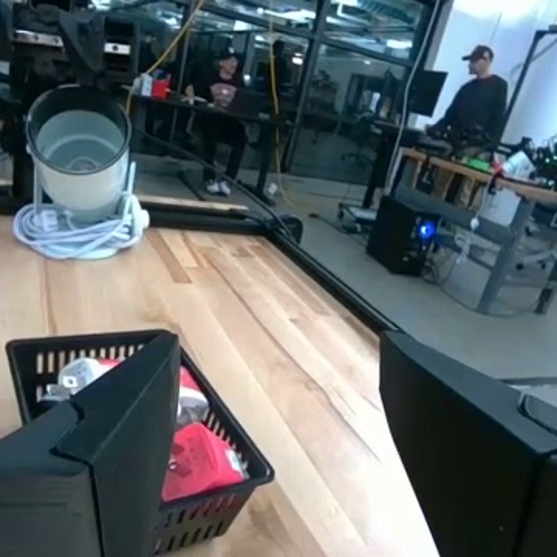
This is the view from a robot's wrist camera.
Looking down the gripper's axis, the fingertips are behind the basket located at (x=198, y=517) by 10.0 cm.
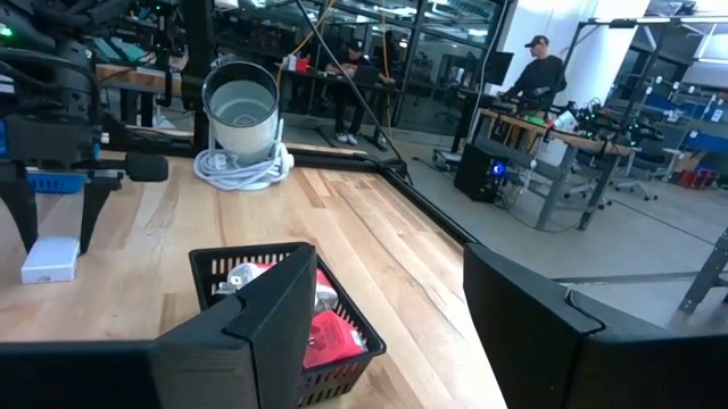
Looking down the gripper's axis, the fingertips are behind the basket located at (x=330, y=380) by 9.9 cm.
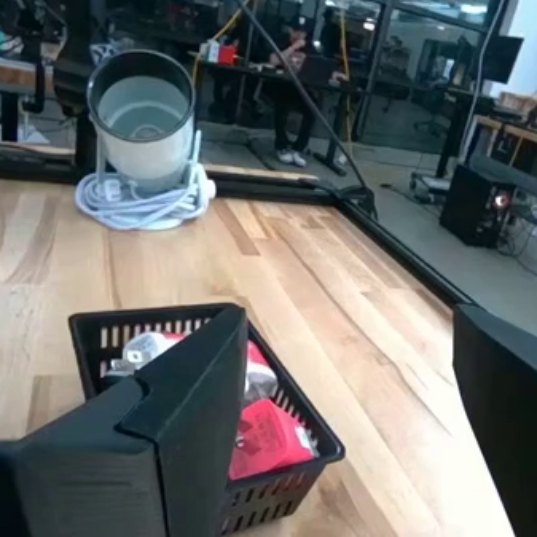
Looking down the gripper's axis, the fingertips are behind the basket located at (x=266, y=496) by 9.9 cm.
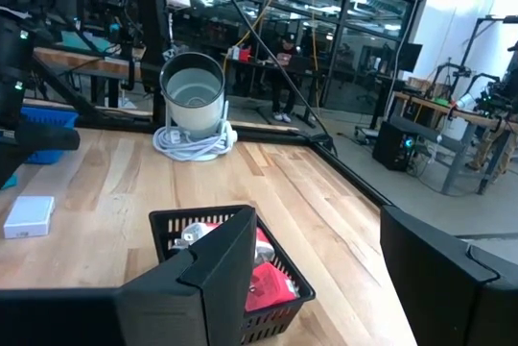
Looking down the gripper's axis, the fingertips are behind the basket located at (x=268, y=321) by 9.9 cm.
